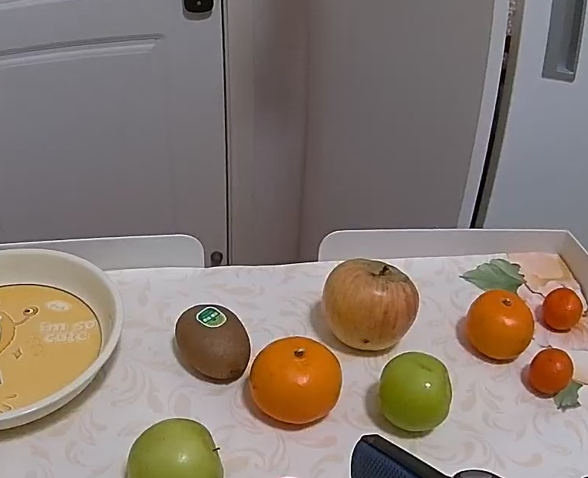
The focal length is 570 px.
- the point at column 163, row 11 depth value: 119 centimeters
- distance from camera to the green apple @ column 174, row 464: 29 centimeters
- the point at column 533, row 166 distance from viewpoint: 60 centimeters
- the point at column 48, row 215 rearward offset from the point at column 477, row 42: 85 centimeters
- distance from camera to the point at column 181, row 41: 123 centimeters
